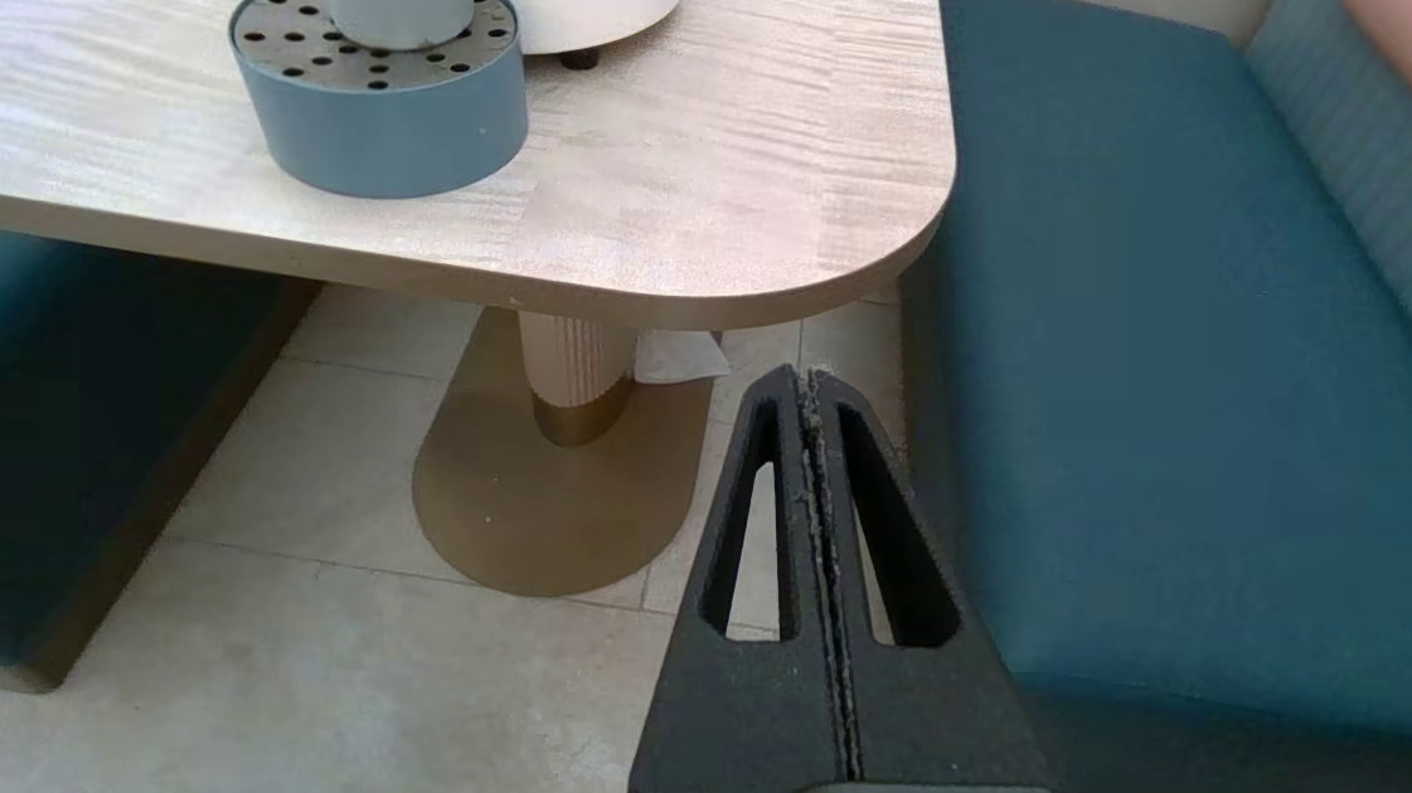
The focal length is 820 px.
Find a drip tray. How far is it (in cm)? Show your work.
Location: (379, 115)
Opposite edges: (247, 86), (523, 86)
Apparent size = 523 - 247 = 276 px
Physical size ≈ 11.1 cm
Distance from the camera = focal length * physical size / apparent size = 820 * 11.1 / 276 = 33.0 cm
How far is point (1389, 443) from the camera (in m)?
0.743
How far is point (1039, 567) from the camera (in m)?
0.622
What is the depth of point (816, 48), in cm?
48.2
